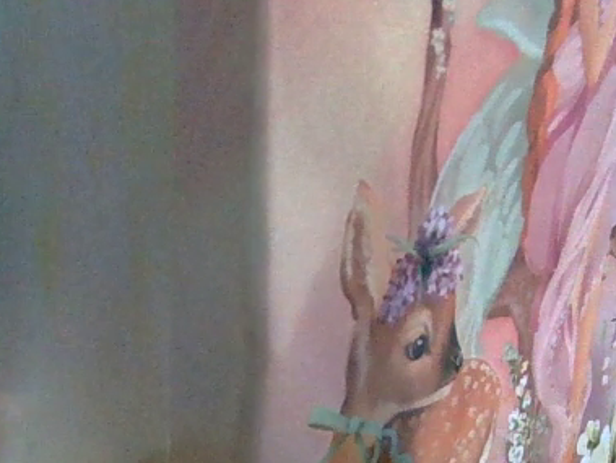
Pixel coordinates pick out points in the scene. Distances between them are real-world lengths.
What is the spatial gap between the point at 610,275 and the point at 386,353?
0.074m

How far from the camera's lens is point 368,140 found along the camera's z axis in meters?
0.071

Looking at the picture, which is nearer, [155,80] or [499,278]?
[155,80]

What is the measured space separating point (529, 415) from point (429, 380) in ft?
0.123

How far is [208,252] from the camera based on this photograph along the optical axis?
6.7 cm

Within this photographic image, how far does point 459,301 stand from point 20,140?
0.242ft

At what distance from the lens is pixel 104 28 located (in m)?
0.077

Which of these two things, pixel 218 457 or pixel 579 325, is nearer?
pixel 218 457

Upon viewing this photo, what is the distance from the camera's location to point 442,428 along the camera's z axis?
9.2cm

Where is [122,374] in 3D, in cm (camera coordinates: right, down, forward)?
(-2.5, 1.9, 8.2)

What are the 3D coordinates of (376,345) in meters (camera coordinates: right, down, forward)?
(0.008, 0.014, 0.077)

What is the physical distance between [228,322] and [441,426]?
0.042 meters

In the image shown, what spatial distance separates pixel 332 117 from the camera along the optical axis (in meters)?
0.067

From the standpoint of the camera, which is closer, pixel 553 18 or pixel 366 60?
pixel 366 60

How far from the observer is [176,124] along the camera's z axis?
0.226ft

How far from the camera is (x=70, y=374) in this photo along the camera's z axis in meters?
0.094

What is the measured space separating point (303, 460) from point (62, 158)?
0.055 metres

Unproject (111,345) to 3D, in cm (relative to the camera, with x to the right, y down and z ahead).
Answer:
(-2.7, 1.6, 8.4)

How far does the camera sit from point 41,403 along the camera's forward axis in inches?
4.10

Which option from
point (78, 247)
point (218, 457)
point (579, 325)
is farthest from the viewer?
point (579, 325)

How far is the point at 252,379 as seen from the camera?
0.214 feet

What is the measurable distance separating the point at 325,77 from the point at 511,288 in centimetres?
5.2

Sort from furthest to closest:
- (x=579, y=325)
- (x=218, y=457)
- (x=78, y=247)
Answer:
(x=579, y=325) > (x=78, y=247) > (x=218, y=457)
